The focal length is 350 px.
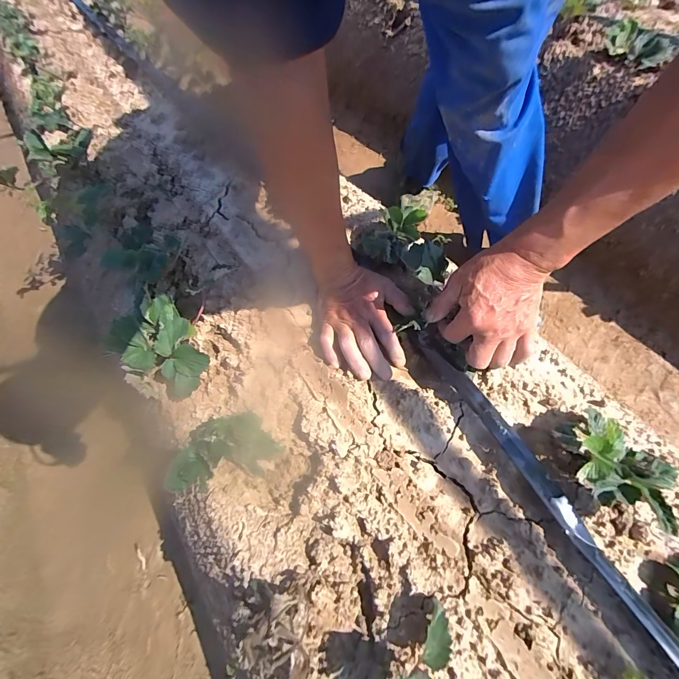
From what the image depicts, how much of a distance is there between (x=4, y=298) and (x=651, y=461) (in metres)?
1.376

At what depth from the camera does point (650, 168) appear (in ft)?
0.826

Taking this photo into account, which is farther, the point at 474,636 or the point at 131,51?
the point at 131,51

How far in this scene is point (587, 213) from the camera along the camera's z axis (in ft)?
0.937

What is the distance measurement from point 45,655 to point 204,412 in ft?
1.684

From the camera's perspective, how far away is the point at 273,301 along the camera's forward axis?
0.503m

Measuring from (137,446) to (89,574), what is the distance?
0.253 m

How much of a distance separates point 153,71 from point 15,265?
27.48 inches

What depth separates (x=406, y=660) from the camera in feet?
0.955

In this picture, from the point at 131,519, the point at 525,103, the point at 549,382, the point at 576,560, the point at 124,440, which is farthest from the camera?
the point at 124,440

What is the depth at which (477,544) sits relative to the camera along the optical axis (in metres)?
0.345

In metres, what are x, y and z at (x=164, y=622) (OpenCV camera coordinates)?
(-0.294, 0.478, 0.585)

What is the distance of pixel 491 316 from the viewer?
0.355 metres

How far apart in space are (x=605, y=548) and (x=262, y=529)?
333 mm

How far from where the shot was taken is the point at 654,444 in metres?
0.356

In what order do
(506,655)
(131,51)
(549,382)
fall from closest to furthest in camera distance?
(506,655) → (549,382) → (131,51)

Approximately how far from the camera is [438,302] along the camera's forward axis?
39.7 centimetres

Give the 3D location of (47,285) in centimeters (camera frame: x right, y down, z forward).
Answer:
(-83.6, -15.4, 99.2)

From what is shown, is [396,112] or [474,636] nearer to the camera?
[474,636]

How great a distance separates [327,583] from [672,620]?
0.302m

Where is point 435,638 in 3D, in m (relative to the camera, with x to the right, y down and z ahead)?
(0.078, 0.243, 0.282)

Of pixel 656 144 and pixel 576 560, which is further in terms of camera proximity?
pixel 576 560

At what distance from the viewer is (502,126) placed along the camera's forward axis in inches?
19.97
